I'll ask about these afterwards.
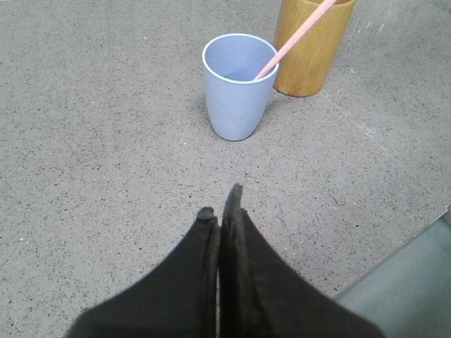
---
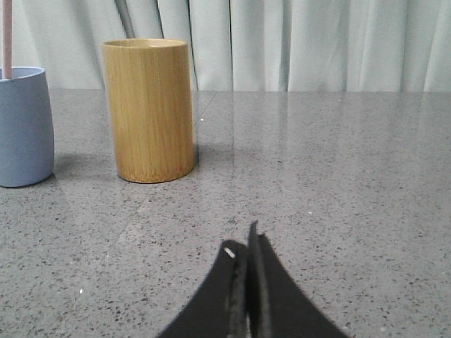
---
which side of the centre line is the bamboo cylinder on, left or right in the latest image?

left

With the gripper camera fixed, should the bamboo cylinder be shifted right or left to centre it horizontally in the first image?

left

